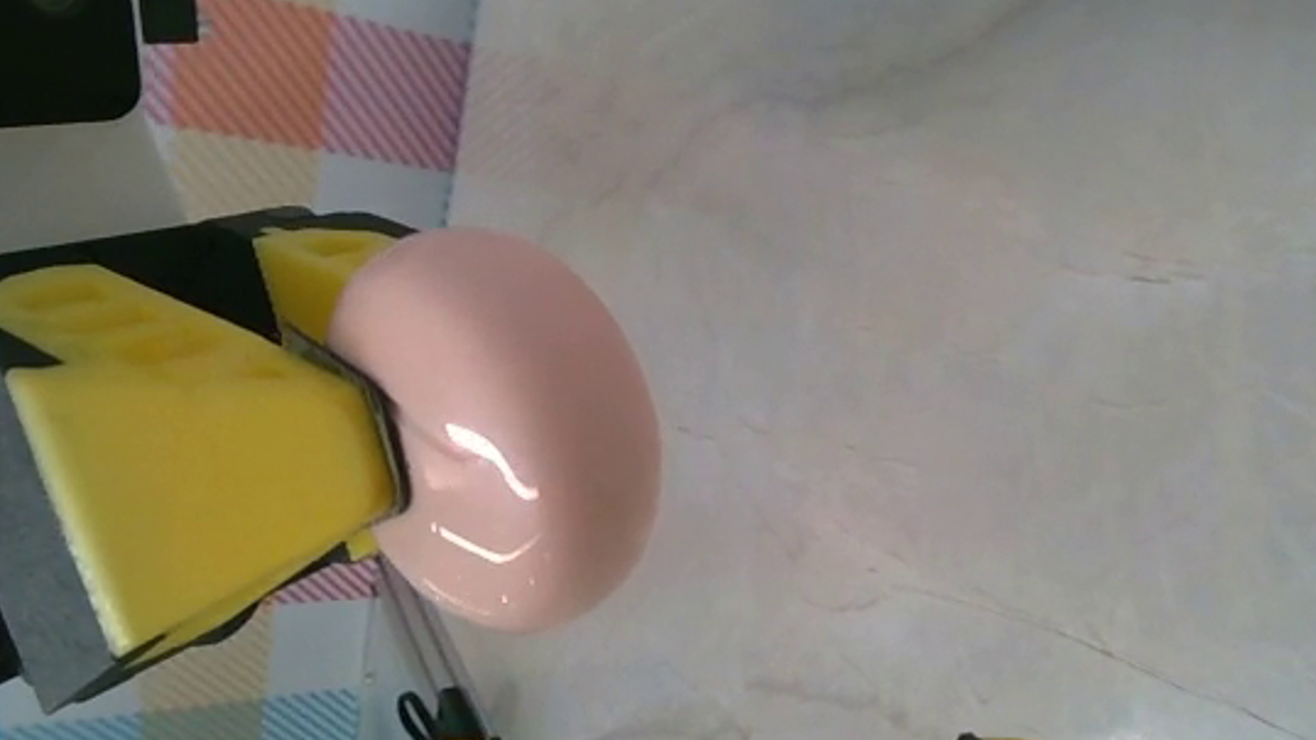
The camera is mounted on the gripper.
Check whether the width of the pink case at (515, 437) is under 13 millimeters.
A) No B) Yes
A) No

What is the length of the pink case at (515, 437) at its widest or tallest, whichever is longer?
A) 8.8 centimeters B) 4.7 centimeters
B) 4.7 centimeters

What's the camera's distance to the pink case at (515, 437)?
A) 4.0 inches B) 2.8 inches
A) 4.0 inches

